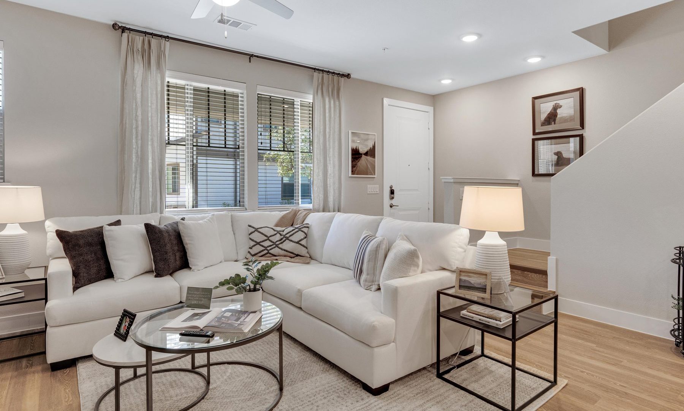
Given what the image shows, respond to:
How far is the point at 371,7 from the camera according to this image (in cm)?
325

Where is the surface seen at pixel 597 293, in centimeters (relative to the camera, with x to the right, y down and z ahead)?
(224, 77, 330)

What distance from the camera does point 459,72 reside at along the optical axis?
511 cm

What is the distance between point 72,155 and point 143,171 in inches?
22.9

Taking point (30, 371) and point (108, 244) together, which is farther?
point (108, 244)

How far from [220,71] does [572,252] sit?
4.03 metres

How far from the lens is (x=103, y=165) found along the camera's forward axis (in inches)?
139

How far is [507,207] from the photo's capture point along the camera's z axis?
251 centimetres

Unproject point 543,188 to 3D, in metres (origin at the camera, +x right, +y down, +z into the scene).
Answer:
(2.69, -0.22, 5.04)

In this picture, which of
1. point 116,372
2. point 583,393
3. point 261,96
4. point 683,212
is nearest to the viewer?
point 116,372

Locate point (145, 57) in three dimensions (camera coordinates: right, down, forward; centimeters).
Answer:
(-190, -143, 365)

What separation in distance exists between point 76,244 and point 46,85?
1.54 m

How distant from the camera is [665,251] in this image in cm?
293

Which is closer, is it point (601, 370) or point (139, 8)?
point (601, 370)

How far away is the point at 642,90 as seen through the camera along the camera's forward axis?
4.22 m

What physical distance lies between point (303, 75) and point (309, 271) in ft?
9.13

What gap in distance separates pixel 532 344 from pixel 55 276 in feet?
11.2

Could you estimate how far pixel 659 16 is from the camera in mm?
4090

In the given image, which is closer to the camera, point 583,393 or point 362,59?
point 583,393

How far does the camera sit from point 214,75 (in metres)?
4.16

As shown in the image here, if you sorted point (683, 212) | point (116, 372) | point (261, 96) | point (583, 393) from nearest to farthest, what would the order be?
point (116, 372) < point (583, 393) < point (683, 212) < point (261, 96)

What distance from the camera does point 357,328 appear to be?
2193 millimetres

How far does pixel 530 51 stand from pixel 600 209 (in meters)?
2.08
